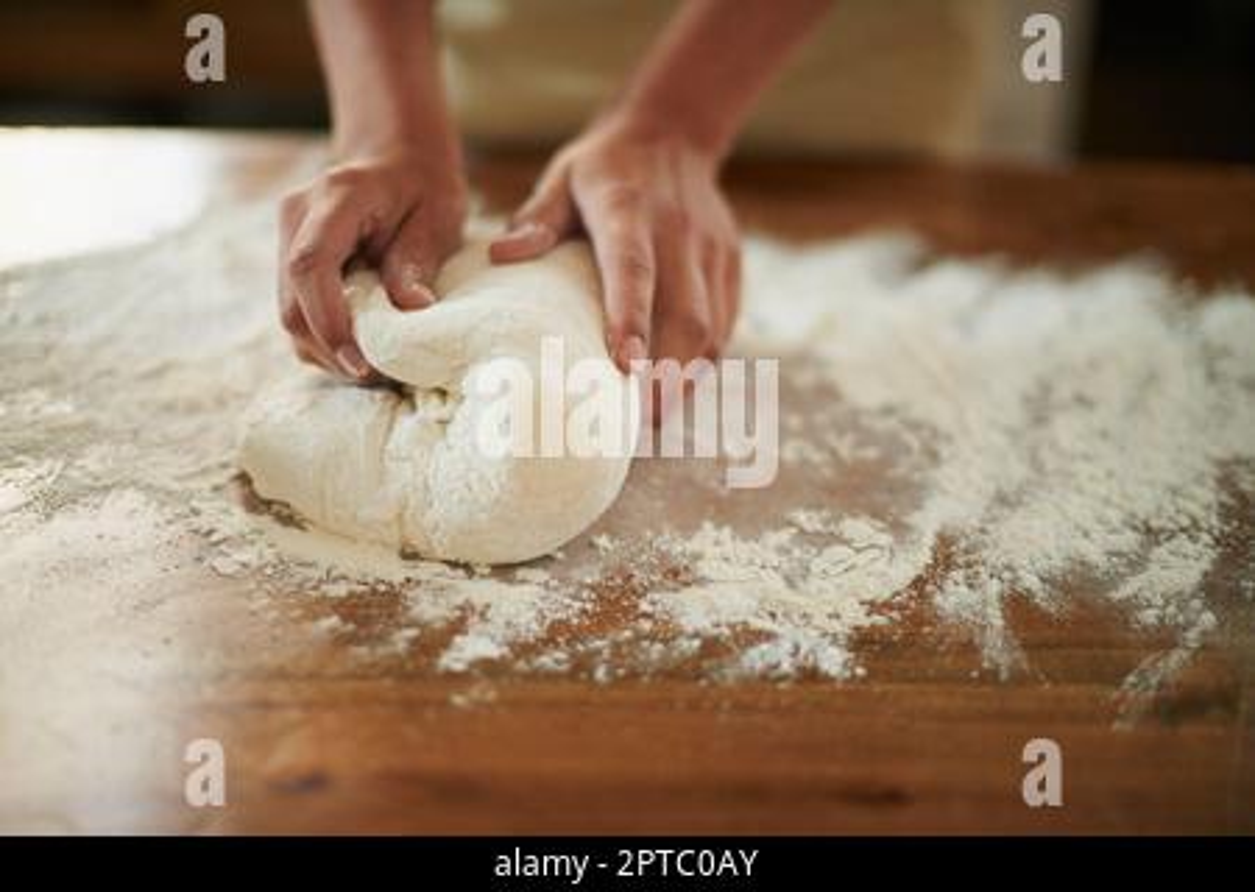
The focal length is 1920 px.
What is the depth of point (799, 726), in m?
0.886
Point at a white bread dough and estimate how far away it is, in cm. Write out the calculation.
Pixel: (439, 419)
Edge pixels: (271, 500), (603, 338)
Apparent span = √((603 - 271)² + (500 - 338)²) = 369 px
Actual span ≈ 19.0 cm
Distance from the camera = focal length · actual span / apparent span = 1920 · 19.0 / 369 = 98.9 cm
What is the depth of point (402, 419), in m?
1.007
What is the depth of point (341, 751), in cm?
85.3
